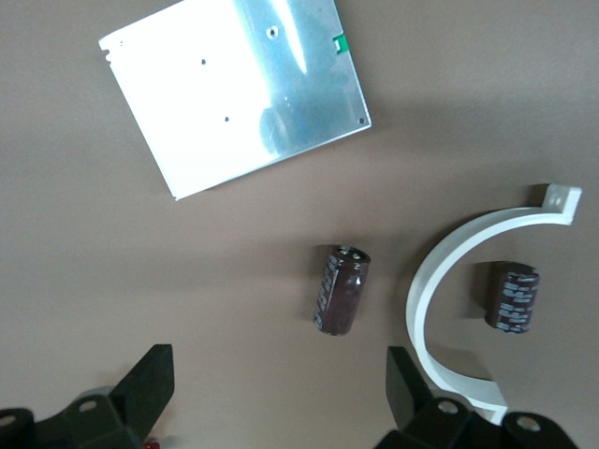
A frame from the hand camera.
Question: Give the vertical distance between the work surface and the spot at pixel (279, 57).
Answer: 3.8 centimeters

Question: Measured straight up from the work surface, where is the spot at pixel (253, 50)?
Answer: 3.8 centimeters

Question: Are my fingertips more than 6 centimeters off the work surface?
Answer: Yes

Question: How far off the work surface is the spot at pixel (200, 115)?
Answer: 3.8 centimeters

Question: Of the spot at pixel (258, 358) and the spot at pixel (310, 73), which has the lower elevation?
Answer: The spot at pixel (258, 358)

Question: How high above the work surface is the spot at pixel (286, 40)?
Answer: 3.8 centimeters

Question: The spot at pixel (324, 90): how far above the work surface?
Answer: 3.7 centimeters

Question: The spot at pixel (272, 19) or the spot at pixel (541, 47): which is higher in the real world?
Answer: The spot at pixel (272, 19)

